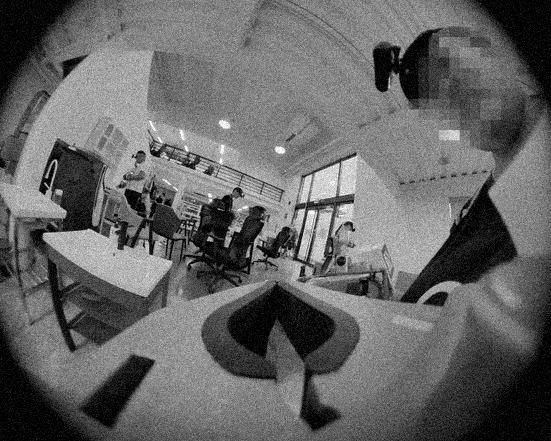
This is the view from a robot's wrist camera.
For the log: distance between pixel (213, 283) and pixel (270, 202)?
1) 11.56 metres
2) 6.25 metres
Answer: 2
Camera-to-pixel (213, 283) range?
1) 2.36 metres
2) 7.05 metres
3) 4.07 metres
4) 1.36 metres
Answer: 4
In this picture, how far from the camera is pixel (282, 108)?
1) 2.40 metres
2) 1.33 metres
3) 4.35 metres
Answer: 3
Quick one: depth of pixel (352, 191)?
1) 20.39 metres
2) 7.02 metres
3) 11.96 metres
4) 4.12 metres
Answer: 4
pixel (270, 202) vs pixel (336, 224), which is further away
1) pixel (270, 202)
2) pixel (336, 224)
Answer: 1
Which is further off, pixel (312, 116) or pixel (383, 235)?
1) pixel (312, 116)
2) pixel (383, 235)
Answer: 1
